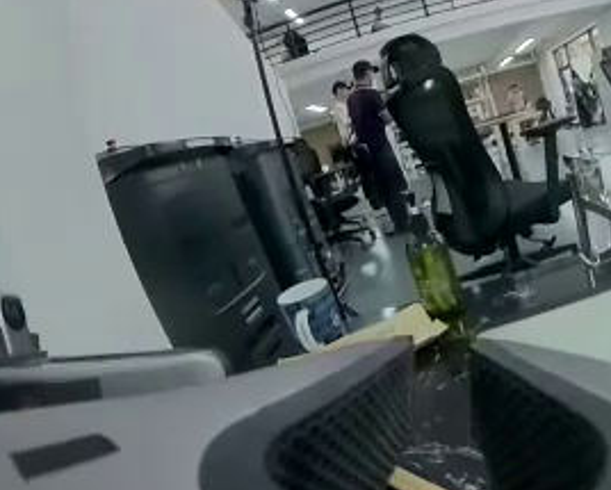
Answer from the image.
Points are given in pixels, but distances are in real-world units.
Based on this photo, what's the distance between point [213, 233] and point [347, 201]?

2072 millimeters

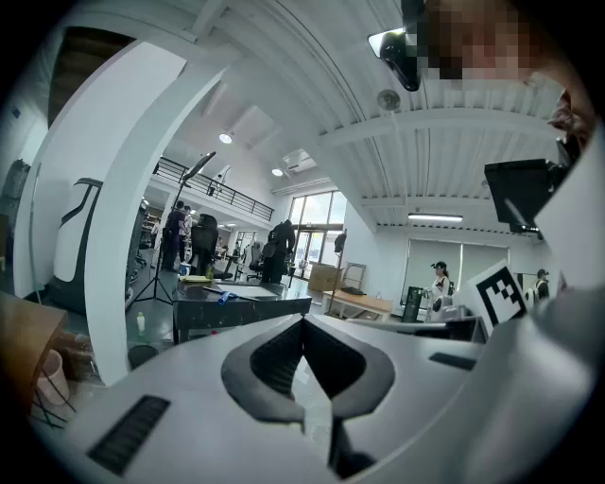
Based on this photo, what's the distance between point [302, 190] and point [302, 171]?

915 millimeters

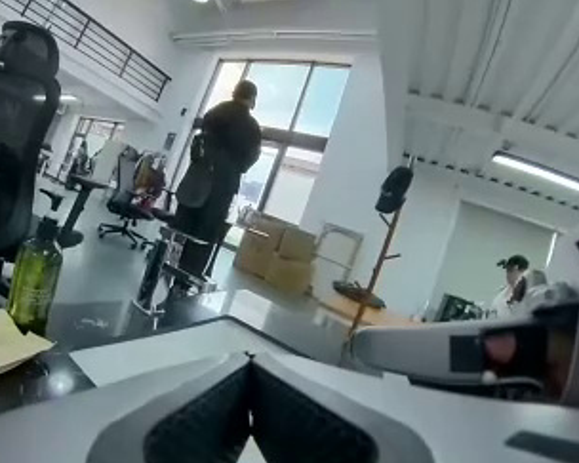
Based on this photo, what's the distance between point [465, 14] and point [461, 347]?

2384 millimeters

